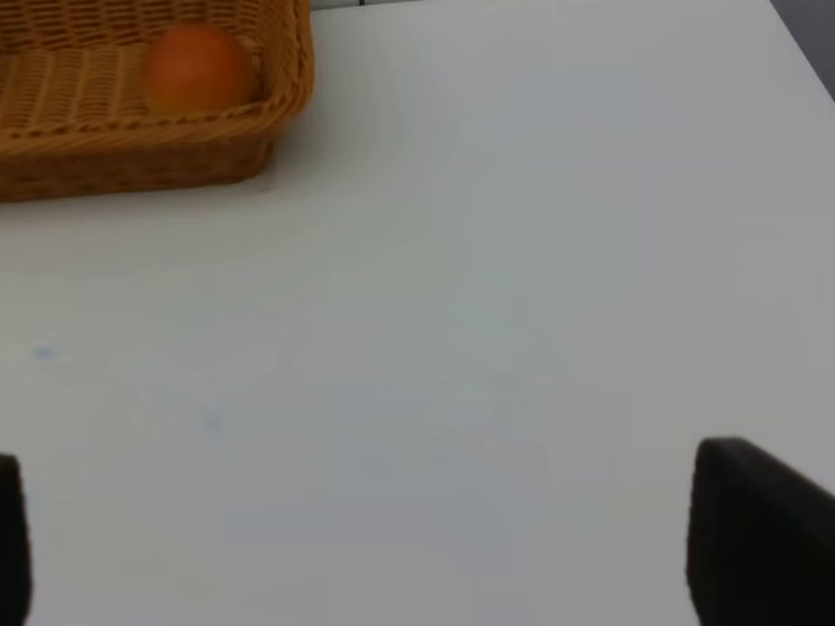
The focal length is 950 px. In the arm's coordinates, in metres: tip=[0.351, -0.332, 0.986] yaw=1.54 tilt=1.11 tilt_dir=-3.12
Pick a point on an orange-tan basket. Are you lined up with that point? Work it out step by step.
Orange-tan basket: at (59, 159)
Spot straight below the gripper: below the picture
Offset right in the picture ≈ -0.167 m
Offset up in the picture ≈ 0.314 m
Picture right, in the arm's axes = (cos(yaw), sin(yaw)) = (cos(1.54), sin(1.54)) = (0.031, 1.000)
Picture up, in the arm's axes = (-sin(yaw), cos(yaw)) = (-1.000, 0.031)
Move = offset right × picture right + offset up × picture up = -0.167 × (0.031, 1.000) + 0.314 × (-1.000, 0.031) = (-0.319, -0.157) m
New position = tip + move = (0.351, -0.332) + (-0.319, -0.157) = (0.032, -0.489) m
Length of the move = √((-0.319)² + (-0.157)²) = 0.356 m
Lined up (within 0.02 m)? 0.356 ≥ 0.02, so no
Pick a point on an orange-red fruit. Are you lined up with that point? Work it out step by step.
Orange-red fruit: at (198, 67)
Spot straight below the gripper: below the picture
Offset right in the picture ≈ -0.098 m
Offset up in the picture ≈ 0.379 m
Picture right, in the arm's axes = (cos(yaw), sin(yaw)) = (cos(1.54), sin(1.54)) = (0.031, 1.000)
Picture up, in the arm's axes = (-sin(yaw), cos(yaw)) = (-1.000, 0.031)
Move = offset right × picture right + offset up × picture up = -0.098 × (0.031, 1.000) + 0.379 × (-1.000, 0.031) = (-0.382, -0.086) m
New position = tip + move = (0.351, -0.332) + (-0.382, -0.086) = (-0.031, -0.418) m
Length of the move = √((-0.382)² + (-0.086)²) = 0.392 m
Lined up (within 0.02 m)? 0.392 ≥ 0.02, so no
